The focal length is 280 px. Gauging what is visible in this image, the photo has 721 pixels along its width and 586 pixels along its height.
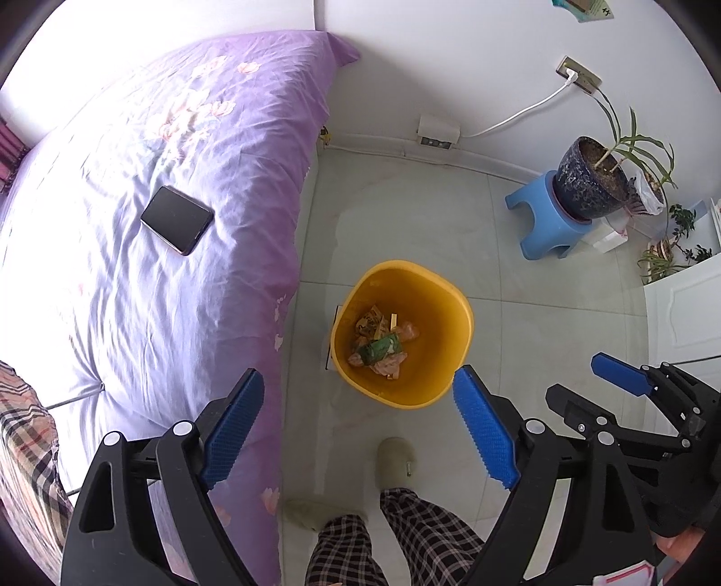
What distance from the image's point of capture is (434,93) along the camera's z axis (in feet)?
2.134

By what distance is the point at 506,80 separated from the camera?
20.93 inches

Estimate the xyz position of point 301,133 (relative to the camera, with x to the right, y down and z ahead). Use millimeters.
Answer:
(-104, -297, 436)

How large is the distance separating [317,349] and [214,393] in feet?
1.612

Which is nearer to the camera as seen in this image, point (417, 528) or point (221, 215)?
point (221, 215)

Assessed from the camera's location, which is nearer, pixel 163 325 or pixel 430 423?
pixel 163 325

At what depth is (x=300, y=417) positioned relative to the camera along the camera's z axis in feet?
2.400

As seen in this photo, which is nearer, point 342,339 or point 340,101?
point 342,339

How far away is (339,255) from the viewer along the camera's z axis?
847mm

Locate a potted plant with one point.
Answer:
(590,178)

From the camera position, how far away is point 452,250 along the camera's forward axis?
0.868 meters

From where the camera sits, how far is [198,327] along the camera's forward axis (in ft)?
0.984

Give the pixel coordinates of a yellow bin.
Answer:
(401,345)

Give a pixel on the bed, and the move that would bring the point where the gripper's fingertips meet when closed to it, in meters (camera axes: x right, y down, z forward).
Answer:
(149,235), offset (-0.332, -0.132, 0.210)

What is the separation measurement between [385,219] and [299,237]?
286 mm

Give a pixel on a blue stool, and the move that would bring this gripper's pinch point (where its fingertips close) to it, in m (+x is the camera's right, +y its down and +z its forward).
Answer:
[545, 226], offset (0.613, -0.265, 0.606)

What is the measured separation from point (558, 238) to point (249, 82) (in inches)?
38.24

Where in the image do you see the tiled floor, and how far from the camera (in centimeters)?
(406, 235), 87.3 centimeters

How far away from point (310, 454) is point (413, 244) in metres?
0.719

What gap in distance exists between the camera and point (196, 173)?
35.5 cm

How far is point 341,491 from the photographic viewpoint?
678 mm

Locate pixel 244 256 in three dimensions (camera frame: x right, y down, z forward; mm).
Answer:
(-149, -52, 337)

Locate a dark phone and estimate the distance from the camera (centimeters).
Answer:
(177, 220), 34.1 centimeters
